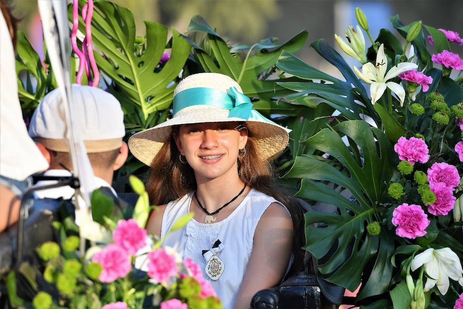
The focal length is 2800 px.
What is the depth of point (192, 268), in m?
5.352
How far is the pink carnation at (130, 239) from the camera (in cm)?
528.3
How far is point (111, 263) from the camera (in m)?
5.266
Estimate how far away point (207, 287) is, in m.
5.334
